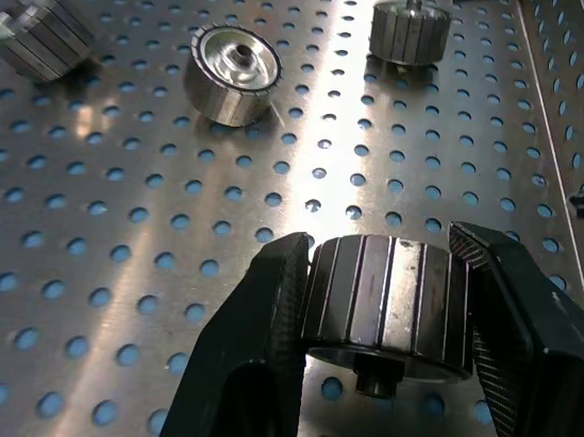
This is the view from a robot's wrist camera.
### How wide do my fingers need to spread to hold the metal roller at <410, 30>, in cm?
Approx. 3.9 cm

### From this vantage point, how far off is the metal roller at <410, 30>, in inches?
Approx. 8.2 in

